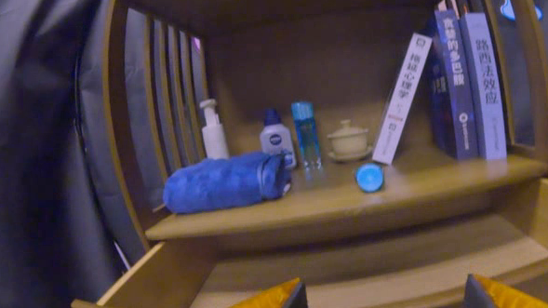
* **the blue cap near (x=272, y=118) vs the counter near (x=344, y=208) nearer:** The counter
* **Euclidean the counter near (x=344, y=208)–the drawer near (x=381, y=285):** 4.8in
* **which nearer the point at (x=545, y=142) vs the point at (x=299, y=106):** The point at (x=545, y=142)
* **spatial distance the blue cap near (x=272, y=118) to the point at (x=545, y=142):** 18.7in
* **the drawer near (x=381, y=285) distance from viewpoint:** 12.3in
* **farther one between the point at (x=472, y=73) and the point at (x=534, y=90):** The point at (x=472, y=73)
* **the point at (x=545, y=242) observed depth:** 9.9in
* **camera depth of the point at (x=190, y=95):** 23.1in
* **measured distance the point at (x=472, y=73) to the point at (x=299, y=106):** 12.3in
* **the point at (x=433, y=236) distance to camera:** 14.9in
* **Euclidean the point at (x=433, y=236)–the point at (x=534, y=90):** 10.9in
